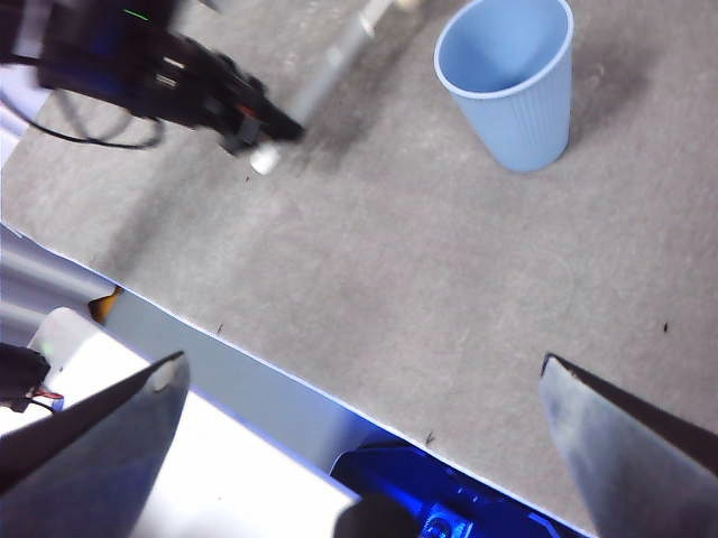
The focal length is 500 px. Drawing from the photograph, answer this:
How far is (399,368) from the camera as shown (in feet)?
1.21

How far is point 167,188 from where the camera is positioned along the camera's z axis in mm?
569

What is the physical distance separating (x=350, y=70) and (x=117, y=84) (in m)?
0.24

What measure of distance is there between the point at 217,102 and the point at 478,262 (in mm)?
228

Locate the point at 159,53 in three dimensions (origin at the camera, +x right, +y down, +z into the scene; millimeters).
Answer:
(-136, -140, 331)

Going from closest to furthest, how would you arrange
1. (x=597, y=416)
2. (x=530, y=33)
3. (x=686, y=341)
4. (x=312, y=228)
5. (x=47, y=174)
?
(x=597, y=416), (x=686, y=341), (x=530, y=33), (x=312, y=228), (x=47, y=174)

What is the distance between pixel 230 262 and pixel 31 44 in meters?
0.24

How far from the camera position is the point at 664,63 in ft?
1.20

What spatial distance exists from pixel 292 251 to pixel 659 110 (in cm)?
30.5

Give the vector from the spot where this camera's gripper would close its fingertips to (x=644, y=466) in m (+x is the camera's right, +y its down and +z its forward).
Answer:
(0.051, 0.011, -0.041)

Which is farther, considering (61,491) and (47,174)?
(47,174)

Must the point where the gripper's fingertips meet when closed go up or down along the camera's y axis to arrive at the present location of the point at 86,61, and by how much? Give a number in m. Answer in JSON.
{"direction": "up", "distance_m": 0.150}

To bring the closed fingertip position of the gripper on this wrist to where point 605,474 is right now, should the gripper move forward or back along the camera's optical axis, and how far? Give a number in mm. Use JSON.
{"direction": "back", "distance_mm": 29}

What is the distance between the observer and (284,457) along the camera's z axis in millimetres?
386

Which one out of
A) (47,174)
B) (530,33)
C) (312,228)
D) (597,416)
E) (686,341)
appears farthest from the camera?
(47,174)

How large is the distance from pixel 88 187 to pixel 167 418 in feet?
2.05

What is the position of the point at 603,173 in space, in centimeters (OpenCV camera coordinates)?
(16.4, -6.6, 35.5)

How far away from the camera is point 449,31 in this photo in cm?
32.4

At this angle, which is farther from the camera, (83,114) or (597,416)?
(83,114)

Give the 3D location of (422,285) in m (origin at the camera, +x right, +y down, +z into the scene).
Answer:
(0.042, 0.014, 0.386)

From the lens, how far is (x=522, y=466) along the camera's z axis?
0.31 metres

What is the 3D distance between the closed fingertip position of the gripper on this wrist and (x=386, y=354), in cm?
24.7

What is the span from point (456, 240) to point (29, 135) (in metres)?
0.72

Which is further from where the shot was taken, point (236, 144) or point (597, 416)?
point (236, 144)

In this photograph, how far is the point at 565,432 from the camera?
4.68 inches

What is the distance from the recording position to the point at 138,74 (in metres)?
0.33

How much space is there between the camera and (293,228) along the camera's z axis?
465mm
